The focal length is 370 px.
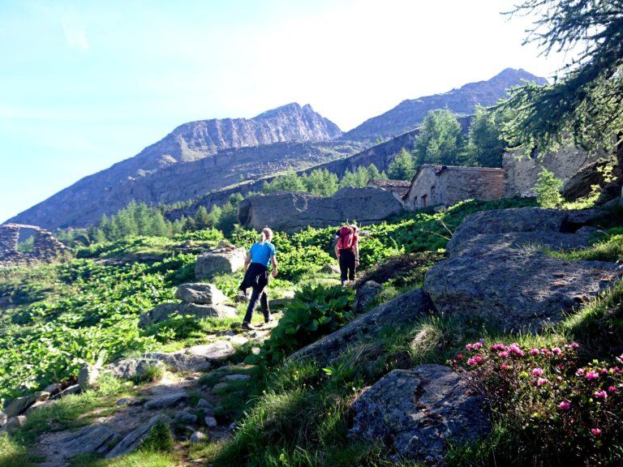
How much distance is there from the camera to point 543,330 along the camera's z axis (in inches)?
124

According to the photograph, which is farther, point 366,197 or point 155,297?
point 366,197

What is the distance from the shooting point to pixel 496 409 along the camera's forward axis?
2224mm

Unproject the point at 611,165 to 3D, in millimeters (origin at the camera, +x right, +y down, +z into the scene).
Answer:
(8716, -1967, 10233)

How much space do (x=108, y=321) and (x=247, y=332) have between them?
202 inches

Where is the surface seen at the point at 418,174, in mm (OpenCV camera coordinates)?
(9558, -5237, 32290)

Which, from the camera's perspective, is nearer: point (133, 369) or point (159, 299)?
point (133, 369)

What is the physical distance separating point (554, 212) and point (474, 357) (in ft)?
21.0

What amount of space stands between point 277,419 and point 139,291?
12.9m

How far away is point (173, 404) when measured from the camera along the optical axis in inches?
196

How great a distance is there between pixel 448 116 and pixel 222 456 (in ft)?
170

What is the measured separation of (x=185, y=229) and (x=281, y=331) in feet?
127

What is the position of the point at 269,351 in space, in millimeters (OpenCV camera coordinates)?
(-619, 1785, 5603)

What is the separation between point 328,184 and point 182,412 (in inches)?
2122

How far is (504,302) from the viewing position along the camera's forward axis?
12.6 feet

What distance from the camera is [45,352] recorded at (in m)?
7.42

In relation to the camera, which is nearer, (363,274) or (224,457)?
(224,457)

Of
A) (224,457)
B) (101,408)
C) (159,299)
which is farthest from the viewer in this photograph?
(159,299)

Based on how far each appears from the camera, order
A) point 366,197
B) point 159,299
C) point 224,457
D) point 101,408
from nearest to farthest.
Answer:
point 224,457
point 101,408
point 159,299
point 366,197

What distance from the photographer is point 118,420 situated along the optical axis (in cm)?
464

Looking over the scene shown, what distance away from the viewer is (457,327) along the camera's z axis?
377cm

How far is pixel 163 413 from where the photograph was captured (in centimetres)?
461

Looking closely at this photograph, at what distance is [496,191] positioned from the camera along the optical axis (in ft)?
90.6
